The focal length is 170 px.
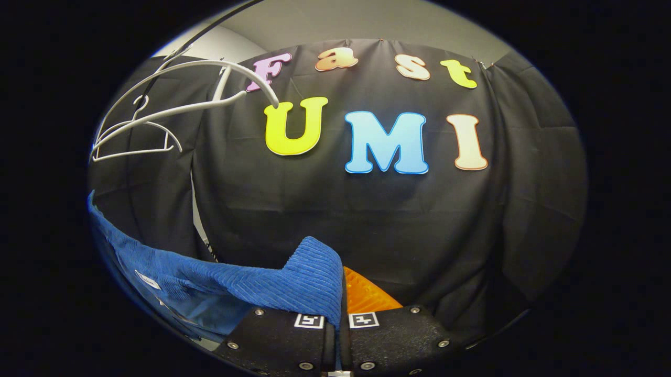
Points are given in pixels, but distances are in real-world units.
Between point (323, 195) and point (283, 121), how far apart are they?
0.420 m

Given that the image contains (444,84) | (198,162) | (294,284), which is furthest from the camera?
(198,162)

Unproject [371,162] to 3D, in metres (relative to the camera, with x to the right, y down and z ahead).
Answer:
(0.136, -0.135, 0.632)

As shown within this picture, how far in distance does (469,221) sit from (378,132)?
0.574 metres

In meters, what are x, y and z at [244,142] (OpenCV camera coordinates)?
(-0.449, -0.275, 0.692)

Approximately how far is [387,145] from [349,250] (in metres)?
0.503

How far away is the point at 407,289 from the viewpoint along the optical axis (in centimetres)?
60.1

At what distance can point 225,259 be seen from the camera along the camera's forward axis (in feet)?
2.464

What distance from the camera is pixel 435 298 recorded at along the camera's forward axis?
23.70 inches

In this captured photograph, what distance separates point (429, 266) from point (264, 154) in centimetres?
91.8

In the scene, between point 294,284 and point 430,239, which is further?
point 430,239

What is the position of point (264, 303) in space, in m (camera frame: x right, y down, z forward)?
(-0.045, 0.079, 0.075)

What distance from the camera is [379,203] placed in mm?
629

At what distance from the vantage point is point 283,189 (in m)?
0.682

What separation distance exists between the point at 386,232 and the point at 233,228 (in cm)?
72.8

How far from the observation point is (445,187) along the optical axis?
0.563 metres

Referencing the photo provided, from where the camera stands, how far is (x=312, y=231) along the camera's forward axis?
67.3cm

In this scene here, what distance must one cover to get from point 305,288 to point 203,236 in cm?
103.8

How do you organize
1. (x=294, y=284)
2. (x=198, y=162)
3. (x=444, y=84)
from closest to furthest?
(x=294, y=284), (x=444, y=84), (x=198, y=162)

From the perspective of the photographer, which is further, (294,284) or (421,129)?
(421,129)

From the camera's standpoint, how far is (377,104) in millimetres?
603

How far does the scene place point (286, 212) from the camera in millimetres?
683
